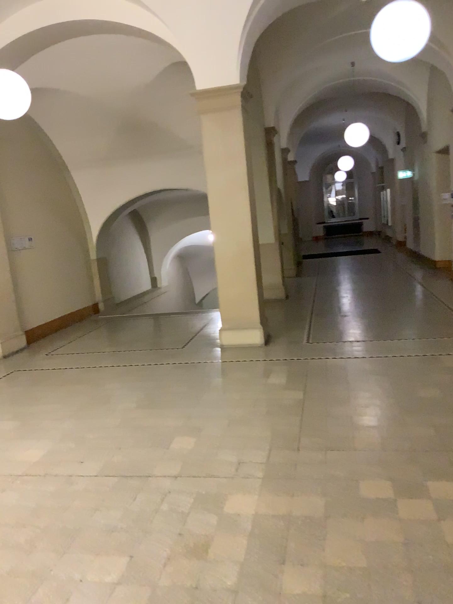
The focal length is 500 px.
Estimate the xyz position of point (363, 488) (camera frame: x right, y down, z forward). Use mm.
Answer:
(835, 1169, 3029)

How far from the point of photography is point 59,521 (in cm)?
299

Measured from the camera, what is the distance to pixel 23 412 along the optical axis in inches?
191

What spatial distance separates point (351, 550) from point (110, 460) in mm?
1902

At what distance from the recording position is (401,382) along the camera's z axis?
468cm

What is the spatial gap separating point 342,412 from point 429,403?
2.45 feet

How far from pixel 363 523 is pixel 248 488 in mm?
755

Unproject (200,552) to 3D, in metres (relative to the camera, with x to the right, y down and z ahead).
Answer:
(-0.13, 1.34, 2.60)

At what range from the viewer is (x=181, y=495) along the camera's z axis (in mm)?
3139

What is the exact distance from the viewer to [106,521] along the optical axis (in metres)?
2.94

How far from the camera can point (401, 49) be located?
14.2 feet

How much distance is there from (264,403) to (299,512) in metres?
1.70

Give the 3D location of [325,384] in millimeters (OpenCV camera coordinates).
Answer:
(962, 857, 4801)

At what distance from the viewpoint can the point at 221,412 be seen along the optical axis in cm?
442

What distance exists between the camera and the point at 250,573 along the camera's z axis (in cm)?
241

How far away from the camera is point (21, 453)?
13.1 feet
